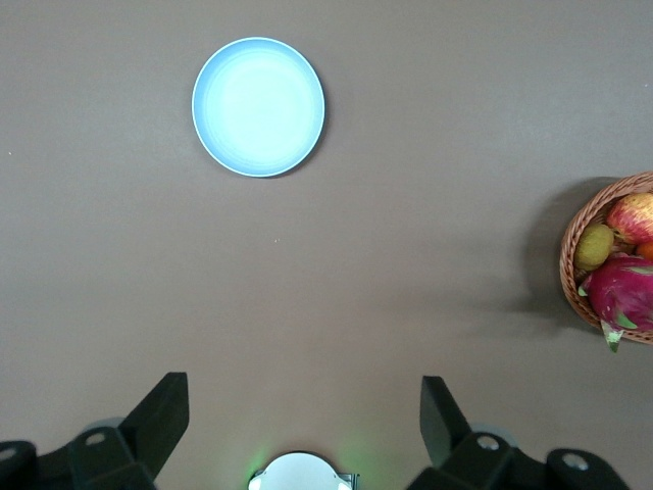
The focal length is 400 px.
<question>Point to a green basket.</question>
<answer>no green basket visible</answer>
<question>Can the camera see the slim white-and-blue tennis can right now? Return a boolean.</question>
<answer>false</answer>
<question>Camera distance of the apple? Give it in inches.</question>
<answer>about 21.1 inches</answer>
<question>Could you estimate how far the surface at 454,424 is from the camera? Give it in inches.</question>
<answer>about 4.6 inches</answer>
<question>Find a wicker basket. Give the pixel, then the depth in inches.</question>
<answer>582,218, 21.8 inches</answer>
